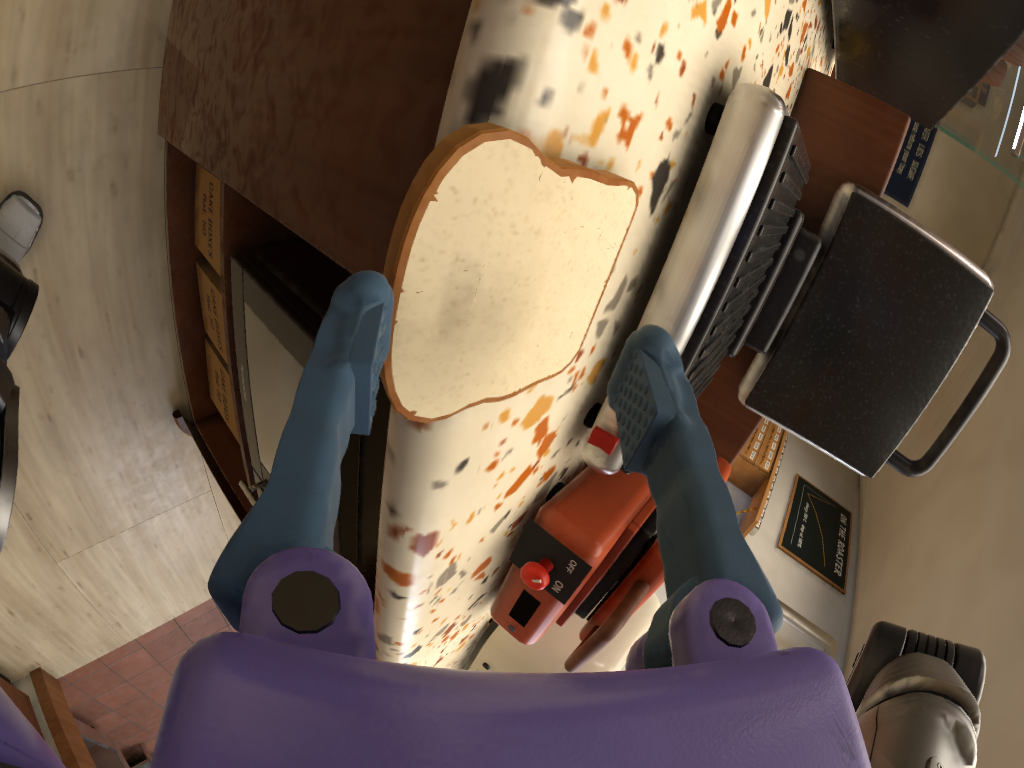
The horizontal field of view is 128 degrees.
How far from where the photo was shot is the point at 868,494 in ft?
9.324

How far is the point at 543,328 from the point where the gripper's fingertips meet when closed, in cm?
5.1

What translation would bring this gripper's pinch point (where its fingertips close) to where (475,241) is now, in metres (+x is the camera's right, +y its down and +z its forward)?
(-0.010, -0.031, 0.001)

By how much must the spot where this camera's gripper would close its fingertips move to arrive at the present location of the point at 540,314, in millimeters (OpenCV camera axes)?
(12, -14, 40)

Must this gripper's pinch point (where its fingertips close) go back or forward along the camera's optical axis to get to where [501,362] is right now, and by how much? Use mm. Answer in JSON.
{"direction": "forward", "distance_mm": 41}

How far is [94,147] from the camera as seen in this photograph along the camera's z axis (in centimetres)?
52.6

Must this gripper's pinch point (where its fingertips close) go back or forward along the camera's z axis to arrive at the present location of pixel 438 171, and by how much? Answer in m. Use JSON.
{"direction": "back", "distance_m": 0.019}

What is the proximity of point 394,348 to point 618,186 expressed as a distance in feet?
0.348

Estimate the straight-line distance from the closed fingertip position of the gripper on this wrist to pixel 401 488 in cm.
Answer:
12.7

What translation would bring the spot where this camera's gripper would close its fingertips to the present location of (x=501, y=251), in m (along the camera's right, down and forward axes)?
(-0.002, -0.030, 0.008)

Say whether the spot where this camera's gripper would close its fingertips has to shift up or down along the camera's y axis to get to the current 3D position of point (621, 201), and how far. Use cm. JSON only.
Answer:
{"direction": "up", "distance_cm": 6.3}

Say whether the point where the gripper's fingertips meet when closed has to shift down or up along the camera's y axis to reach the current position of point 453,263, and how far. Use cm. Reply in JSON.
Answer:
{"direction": "up", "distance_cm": 2.5}

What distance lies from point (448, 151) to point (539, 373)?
0.368ft

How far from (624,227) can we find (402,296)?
0.357 ft

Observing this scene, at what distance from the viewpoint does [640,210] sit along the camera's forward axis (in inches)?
8.97

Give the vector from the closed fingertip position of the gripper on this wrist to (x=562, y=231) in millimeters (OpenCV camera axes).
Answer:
(19, -41, 19)

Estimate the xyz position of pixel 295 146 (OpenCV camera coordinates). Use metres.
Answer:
(-0.152, -0.167, 0.268)

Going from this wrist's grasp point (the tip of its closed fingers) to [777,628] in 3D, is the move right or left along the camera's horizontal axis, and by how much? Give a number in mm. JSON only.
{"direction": "right", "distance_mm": 49}

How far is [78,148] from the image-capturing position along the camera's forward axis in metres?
0.499

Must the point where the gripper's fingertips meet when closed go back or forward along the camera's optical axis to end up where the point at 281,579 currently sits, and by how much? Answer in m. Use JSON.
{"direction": "back", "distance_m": 0.084}
